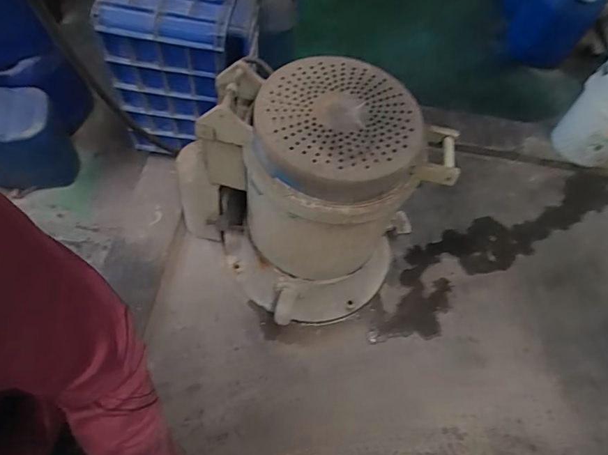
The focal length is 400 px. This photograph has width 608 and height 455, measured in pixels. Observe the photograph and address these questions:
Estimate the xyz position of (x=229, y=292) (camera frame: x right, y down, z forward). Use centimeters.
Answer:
(-26.7, 23.3, 142.6)

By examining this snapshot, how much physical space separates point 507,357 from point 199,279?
3.694 feet

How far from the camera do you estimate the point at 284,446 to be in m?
1.206

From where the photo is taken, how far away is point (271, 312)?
4.552 ft

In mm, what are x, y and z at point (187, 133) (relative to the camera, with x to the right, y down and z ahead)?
(-435, -351, 1472)

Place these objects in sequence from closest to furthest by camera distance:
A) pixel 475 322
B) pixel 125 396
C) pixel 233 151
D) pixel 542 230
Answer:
pixel 125 396
pixel 233 151
pixel 475 322
pixel 542 230

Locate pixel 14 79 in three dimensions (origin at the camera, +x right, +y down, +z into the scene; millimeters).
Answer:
(-1127, -575, 1531)

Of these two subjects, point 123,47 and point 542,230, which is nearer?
point 123,47

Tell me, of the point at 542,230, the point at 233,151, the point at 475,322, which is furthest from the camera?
the point at 542,230

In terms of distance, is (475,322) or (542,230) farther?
(542,230)

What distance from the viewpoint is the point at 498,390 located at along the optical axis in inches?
52.97

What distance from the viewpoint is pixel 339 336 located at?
136.9cm

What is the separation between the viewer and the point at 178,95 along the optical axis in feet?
4.309

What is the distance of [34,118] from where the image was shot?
63.30 inches

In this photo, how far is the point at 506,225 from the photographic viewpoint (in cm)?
167.6

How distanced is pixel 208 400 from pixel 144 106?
3.303 feet

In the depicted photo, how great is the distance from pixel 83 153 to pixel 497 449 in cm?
192.0

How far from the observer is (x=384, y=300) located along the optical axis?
1.450 meters

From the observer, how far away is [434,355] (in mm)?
1399

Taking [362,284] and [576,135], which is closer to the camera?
[362,284]

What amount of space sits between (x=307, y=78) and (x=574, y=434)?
1382 mm

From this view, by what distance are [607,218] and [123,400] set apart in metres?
2.027

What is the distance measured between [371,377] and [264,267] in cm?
50.9
